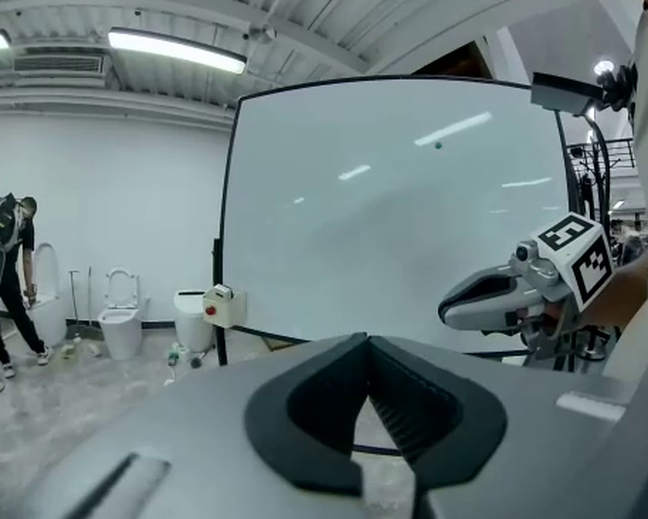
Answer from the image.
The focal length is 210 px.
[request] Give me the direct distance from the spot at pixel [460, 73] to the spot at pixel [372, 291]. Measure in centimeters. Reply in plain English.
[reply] Roughly 202 cm.
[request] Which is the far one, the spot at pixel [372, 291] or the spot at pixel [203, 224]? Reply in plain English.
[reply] My answer is the spot at pixel [203, 224].
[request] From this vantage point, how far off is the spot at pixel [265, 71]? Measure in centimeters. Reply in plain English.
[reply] 179 cm, roughly.
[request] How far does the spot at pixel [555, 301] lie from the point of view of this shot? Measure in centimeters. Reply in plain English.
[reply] Approximately 13 cm.
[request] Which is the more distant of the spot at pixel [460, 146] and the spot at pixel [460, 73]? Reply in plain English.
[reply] Farther: the spot at pixel [460, 73]
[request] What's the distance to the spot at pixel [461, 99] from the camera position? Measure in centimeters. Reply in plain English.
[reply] Roughly 47 cm from the viewpoint.
